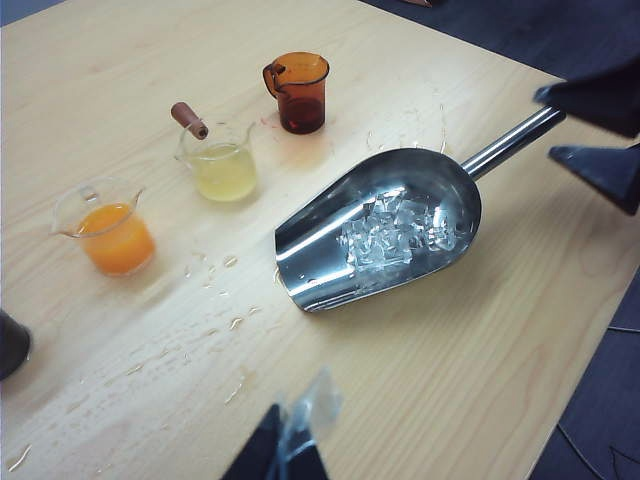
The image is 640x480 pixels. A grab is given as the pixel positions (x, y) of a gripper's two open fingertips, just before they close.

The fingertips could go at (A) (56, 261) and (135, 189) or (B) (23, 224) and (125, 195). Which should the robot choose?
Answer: A

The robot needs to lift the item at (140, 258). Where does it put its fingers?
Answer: [[54, 255], [154, 205]]

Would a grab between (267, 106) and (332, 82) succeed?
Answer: Yes

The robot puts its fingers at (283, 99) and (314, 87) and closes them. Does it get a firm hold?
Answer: No

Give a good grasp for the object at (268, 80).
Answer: [[255, 97], [338, 92]]

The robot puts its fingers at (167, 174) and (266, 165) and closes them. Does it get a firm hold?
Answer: Yes

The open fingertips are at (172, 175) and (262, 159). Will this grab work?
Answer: Yes

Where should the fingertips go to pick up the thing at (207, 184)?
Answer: [[174, 171], [263, 150]]

